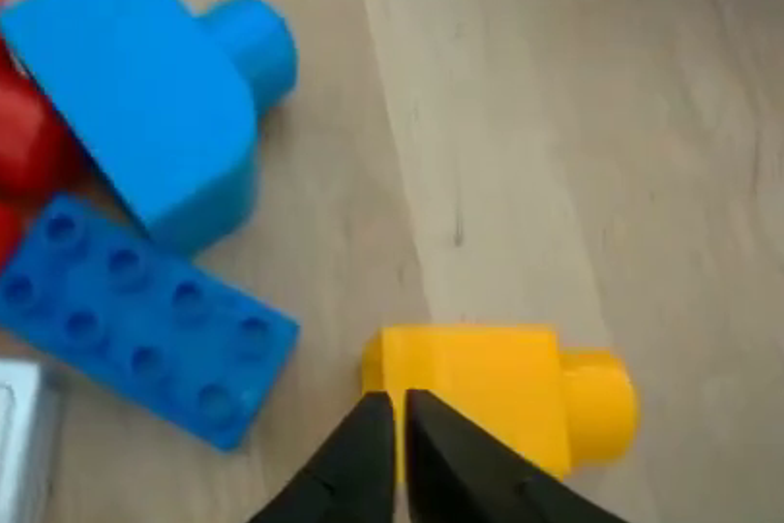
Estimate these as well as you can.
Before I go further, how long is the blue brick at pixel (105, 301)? Approximately 0.062 meters.
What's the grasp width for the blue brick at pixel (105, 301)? I'd say 0.031 meters.
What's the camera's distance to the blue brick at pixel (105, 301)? Around 0.135 meters.
